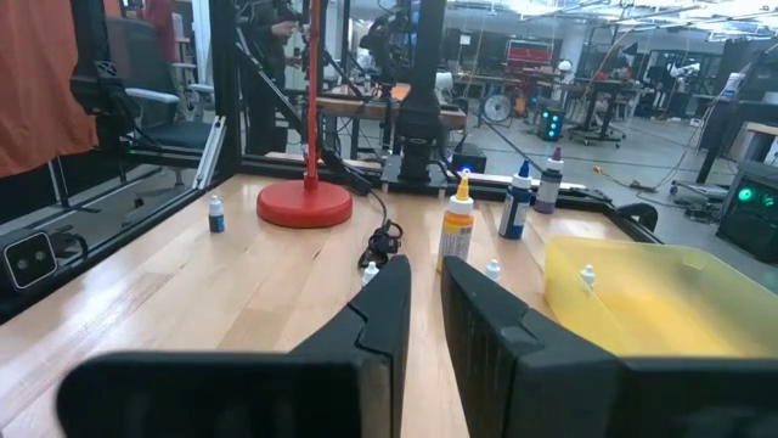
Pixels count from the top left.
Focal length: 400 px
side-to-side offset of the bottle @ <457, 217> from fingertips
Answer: Right by 2.6 inches.
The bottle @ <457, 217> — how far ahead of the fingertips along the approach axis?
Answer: 12.9 inches.
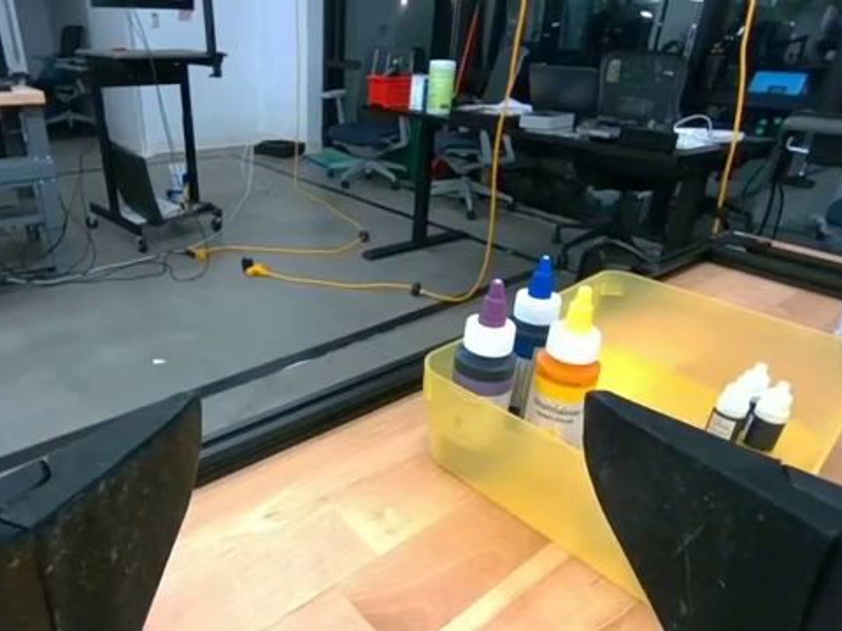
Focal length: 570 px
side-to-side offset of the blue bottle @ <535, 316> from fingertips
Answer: Right by 4.1 inches.
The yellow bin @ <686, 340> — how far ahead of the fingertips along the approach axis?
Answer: 12.7 inches.
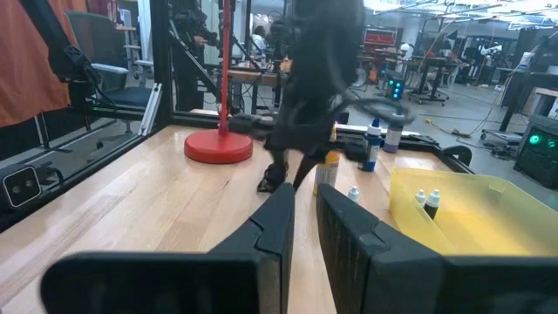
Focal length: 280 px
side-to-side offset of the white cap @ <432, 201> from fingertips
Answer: Right by 8.7 inches.
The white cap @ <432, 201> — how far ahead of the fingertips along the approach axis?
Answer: 10.9 inches.
